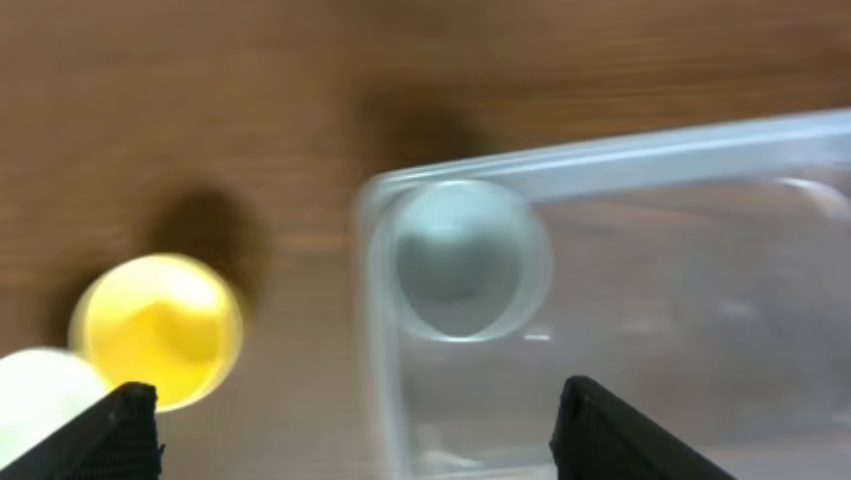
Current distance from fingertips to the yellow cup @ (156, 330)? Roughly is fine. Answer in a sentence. The distance separating the yellow cup @ (156, 330) from the fingertips is 31 cm.
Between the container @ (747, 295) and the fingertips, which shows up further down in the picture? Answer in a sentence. In the picture, the fingertips appear further down.
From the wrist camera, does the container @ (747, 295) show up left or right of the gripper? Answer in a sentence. In this image, the container @ (747, 295) sits on the gripper's right.
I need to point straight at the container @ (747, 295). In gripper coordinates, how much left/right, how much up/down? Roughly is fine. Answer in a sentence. In the gripper's frame, pointing the fingers straight at the container @ (747, 295) calls for a shift of 24 cm right and 15 cm down.
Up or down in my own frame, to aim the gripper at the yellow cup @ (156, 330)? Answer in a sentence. To aim directly at the yellow cup @ (156, 330), the end effector must shift, in its own frame, down.
